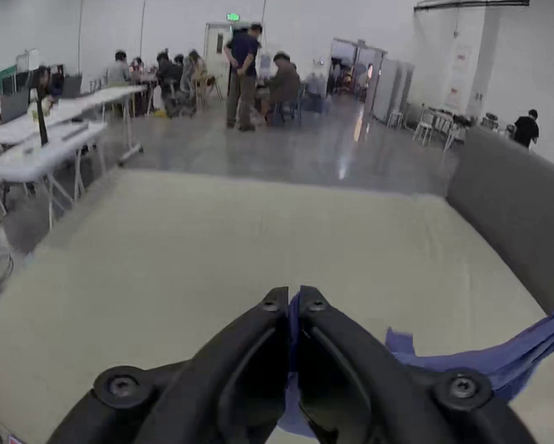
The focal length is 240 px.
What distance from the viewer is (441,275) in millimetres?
758

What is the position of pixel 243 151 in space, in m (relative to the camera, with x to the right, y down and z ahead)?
(-0.423, -0.867, 2.886)

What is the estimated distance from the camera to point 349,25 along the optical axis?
4.819 meters

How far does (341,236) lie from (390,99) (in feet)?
20.175

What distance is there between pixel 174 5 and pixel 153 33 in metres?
0.978

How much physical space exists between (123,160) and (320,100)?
4781 mm

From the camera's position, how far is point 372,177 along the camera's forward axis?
9.221 ft

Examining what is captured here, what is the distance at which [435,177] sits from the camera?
3166 millimetres

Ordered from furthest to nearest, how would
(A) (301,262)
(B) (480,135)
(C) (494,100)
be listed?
(C) (494,100) → (B) (480,135) → (A) (301,262)

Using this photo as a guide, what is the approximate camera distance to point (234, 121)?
3.634m

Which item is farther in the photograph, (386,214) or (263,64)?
(263,64)

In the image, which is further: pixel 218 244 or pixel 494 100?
pixel 494 100

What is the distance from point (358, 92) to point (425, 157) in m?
3.954

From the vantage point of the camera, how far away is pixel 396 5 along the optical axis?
431.2 cm

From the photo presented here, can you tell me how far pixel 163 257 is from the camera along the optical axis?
72.6 centimetres

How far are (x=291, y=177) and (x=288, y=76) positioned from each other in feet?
6.590

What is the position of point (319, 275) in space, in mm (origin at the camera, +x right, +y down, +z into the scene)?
(134, 173, 749)

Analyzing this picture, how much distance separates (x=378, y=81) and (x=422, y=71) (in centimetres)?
172.1

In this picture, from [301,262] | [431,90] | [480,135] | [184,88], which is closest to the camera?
[301,262]

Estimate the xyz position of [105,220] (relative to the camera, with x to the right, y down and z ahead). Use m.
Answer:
(-0.677, 0.021, 0.800)

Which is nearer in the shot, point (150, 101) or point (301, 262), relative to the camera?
point (301, 262)

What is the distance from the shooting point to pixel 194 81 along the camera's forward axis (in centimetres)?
387.2

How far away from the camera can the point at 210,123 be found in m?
3.756
